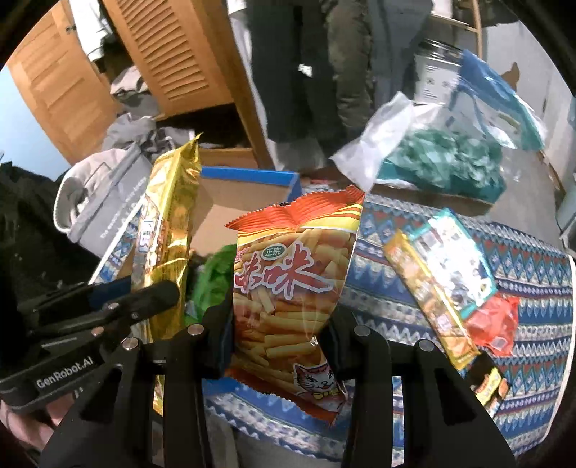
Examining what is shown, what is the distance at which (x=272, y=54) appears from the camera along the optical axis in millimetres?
411

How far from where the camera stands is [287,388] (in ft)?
0.272

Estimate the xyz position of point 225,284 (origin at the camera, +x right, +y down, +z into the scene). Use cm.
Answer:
(-5.9, 5.8, 23.8)

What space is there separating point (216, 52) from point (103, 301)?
0.710 metres

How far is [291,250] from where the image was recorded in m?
0.087

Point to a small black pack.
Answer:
(489, 381)

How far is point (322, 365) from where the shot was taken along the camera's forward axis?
7.6 cm

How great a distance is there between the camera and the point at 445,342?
0.683 ft

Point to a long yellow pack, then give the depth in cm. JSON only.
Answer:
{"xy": [428, 299], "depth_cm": 24.0}

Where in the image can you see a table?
(521,360)

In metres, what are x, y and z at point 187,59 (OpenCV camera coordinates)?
(-0.302, -0.573, 0.523)

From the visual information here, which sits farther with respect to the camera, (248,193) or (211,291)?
(248,193)

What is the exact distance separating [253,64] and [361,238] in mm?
505

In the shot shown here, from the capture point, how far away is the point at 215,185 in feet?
1.340

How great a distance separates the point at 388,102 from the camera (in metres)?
0.380

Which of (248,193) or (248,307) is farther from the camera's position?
(248,193)

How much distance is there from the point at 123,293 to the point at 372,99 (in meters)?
0.563

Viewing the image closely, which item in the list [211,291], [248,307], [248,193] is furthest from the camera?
[248,193]

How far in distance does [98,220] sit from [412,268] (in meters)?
0.738

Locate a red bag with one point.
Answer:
(493, 324)

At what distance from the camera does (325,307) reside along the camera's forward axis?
79mm
